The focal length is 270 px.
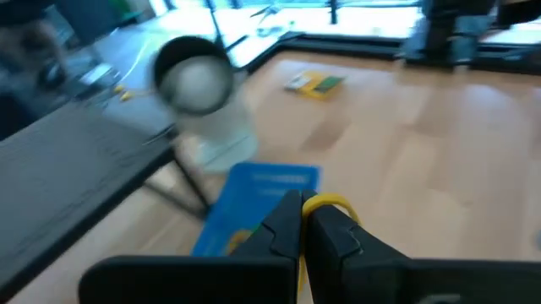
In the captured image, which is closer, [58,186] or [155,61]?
[58,186]

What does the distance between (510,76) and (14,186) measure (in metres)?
0.703

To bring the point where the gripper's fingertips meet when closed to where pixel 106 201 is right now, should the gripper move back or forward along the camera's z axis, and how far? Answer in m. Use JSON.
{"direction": "forward", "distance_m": 0.106}

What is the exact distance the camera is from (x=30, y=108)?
7.678ft

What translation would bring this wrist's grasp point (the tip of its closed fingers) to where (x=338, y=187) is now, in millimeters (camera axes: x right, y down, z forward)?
(79, 26, 261)

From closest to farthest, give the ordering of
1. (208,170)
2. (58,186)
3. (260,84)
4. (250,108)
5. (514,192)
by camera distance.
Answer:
(58,186)
(514,192)
(208,170)
(250,108)
(260,84)

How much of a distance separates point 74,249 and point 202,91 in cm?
28.9

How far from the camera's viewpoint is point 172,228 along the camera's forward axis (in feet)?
1.235

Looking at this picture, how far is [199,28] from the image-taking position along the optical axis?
144.49 inches

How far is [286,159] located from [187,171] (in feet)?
0.618

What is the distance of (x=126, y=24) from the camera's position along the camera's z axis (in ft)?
13.638

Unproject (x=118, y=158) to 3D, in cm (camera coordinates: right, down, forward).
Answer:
(-14.3, 0.3, 25.2)

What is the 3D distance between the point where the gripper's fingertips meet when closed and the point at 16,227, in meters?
0.237

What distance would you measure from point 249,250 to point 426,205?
32.7 cm

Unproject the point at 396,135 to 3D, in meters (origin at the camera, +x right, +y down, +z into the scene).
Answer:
(0.189, -0.029, 0.419)

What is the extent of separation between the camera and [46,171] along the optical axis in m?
0.260

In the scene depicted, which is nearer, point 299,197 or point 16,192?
point 299,197

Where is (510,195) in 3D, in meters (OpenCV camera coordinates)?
(0.274, 0.047, 0.312)

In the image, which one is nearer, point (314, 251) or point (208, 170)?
point (314, 251)

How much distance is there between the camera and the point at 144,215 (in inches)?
15.85

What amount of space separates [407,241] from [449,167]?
0.421ft

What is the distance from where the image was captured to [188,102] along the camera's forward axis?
34.6 centimetres

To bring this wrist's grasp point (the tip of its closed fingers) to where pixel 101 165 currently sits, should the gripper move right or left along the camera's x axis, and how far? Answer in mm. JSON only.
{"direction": "left", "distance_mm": 167}

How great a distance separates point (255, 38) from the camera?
3.192 meters

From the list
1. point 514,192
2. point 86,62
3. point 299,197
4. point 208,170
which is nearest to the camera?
point 299,197

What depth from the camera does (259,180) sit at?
0.362 m

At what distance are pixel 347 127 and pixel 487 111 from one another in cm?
21.0
